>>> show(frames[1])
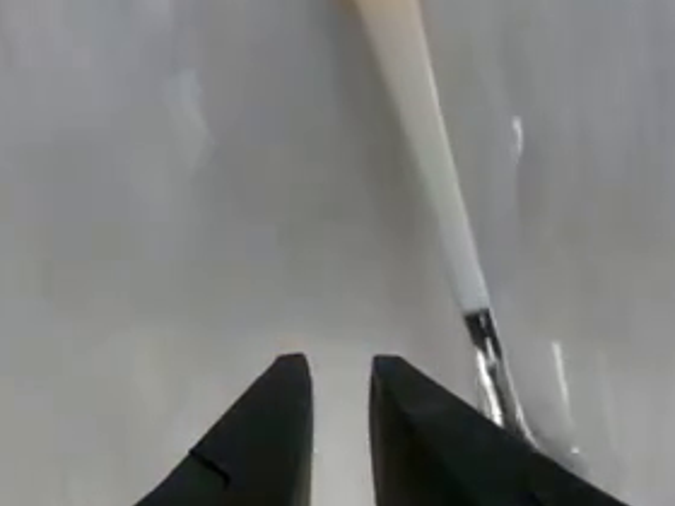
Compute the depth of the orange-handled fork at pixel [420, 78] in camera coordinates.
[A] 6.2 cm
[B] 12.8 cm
B
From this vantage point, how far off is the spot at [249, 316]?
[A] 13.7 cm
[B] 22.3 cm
A
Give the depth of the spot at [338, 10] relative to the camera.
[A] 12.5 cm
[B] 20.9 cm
A
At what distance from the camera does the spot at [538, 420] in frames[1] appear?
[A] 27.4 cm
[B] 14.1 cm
B
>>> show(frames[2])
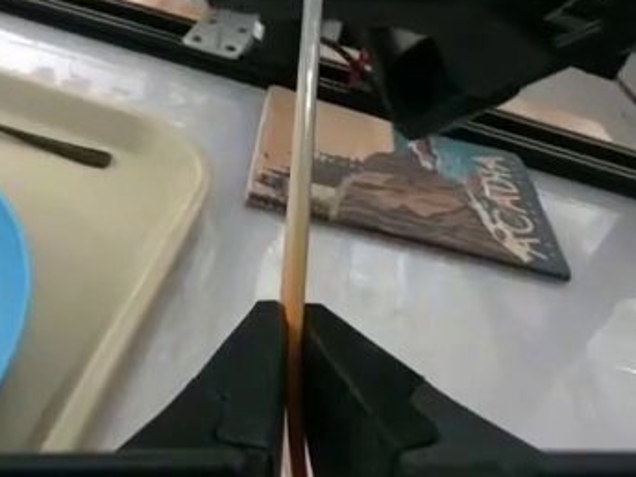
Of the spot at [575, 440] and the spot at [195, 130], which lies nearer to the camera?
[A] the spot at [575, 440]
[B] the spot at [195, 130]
A
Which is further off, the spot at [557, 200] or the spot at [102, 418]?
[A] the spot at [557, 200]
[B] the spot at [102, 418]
A
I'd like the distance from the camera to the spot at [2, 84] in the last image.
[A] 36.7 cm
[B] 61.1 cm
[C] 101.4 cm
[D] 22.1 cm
A
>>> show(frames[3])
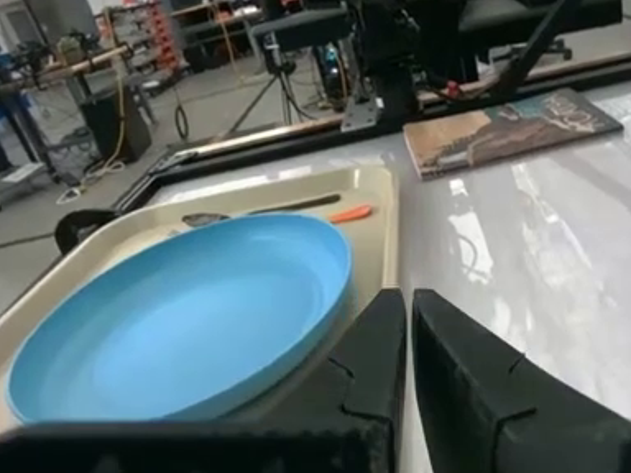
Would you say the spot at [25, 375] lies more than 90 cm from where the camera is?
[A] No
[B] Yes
A
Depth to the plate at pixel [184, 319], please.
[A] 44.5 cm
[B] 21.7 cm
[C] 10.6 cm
A
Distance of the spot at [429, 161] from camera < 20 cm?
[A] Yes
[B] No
B
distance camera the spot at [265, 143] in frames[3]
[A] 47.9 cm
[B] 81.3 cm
B
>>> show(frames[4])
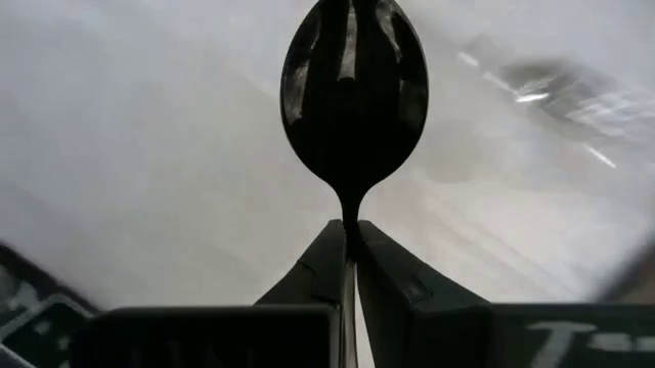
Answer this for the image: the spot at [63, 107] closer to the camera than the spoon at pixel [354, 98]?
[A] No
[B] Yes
A
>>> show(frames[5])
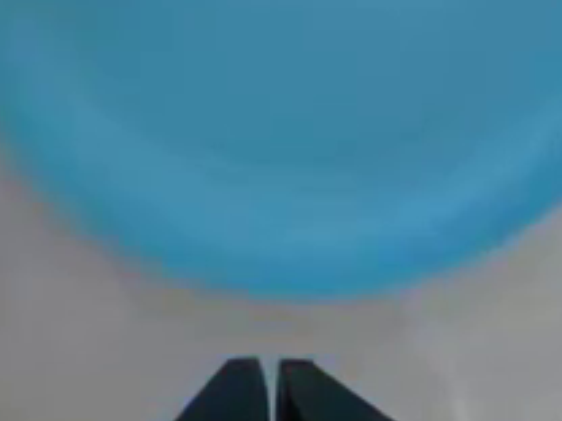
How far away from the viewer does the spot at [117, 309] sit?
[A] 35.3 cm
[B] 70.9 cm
A
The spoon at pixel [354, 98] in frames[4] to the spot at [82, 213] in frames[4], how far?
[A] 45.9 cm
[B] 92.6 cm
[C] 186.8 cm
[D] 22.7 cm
D
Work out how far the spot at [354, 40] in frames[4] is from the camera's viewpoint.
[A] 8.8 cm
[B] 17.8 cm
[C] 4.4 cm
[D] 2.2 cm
A
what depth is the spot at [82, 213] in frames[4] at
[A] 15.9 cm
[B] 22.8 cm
B
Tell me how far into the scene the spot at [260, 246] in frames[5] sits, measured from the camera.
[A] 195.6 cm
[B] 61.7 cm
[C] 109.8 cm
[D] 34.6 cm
D
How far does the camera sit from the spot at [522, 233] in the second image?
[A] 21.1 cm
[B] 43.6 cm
B
